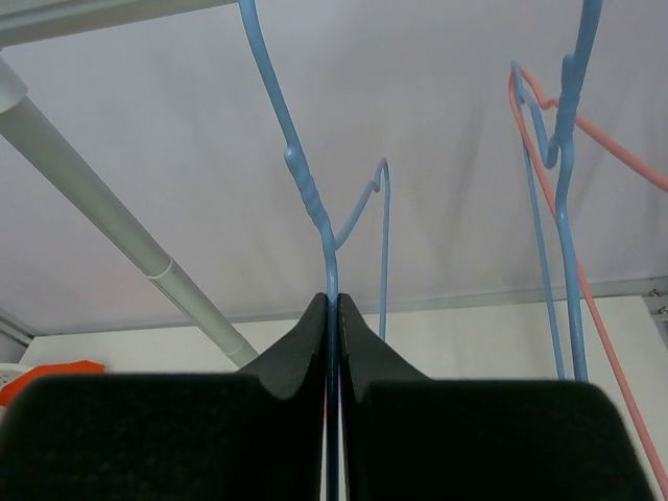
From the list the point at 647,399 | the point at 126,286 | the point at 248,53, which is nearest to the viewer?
the point at 248,53

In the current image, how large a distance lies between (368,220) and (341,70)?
0.657 feet

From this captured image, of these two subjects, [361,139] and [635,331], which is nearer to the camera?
[361,139]

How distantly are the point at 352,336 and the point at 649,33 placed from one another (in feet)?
1.360

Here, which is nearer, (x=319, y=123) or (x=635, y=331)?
(x=319, y=123)

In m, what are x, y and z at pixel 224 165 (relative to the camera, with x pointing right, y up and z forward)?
(-0.133, 0.103, 0.475)

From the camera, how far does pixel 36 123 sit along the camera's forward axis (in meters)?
0.206

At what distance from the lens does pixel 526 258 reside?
22.43 inches

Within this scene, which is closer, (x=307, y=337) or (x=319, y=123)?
(x=307, y=337)

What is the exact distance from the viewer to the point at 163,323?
2.499 ft

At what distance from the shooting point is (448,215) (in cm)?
51.7

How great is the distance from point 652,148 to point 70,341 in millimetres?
976

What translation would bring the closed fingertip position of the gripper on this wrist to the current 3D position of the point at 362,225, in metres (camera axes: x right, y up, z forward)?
(0.033, 0.053, 0.389)

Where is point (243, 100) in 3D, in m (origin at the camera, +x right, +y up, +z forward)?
(-0.096, 0.155, 0.412)

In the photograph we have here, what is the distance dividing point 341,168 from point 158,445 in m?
0.454

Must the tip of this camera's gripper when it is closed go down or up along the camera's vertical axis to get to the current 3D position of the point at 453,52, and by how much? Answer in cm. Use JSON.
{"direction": "up", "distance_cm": 19.9}

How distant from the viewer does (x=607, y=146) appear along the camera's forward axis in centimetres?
43.1

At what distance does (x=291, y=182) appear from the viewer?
490 mm

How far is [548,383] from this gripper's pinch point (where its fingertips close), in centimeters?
11.6

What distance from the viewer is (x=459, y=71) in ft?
1.241

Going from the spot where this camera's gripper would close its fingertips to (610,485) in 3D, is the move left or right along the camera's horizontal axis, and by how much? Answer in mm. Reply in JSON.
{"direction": "right", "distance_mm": 21}

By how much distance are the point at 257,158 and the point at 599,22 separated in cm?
34.8

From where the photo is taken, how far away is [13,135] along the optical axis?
200mm

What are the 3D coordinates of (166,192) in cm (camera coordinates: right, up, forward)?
(-21.7, 7.7, 51.2)

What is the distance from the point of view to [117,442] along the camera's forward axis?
0.032 metres

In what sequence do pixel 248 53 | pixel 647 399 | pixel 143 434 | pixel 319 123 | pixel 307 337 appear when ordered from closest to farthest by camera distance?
pixel 143 434 → pixel 307 337 → pixel 248 53 → pixel 319 123 → pixel 647 399
